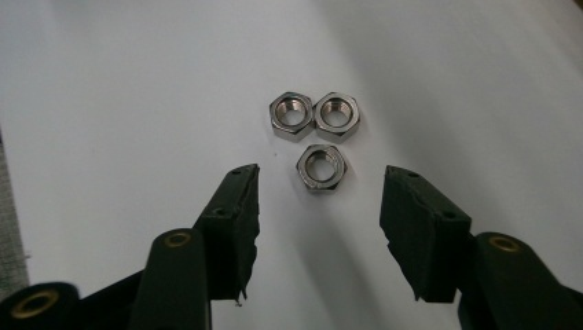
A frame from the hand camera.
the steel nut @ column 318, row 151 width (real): 2 cm
